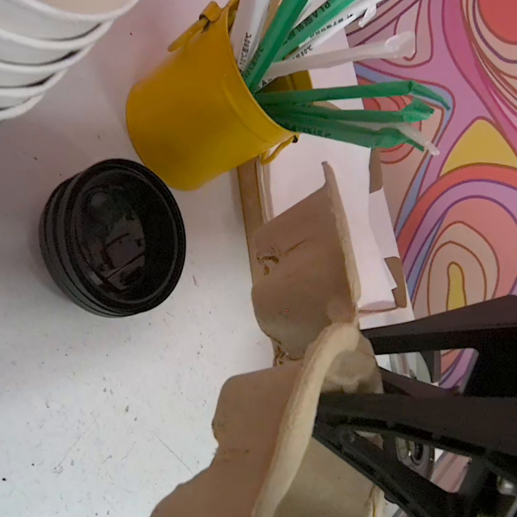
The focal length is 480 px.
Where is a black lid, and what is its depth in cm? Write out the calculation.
Location: (112, 232)
Edge pixels: (50, 272), (178, 209)
Apparent size = √((178 − 50)² + (272 − 209)²) = 143 px
Actual size ≈ 9.3 cm
Distance from the camera = focal length × actual size / apparent size = 480 × 9.3 / 143 = 31.2 cm
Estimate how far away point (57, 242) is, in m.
0.271
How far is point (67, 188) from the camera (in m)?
0.276
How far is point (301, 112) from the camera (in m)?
0.331
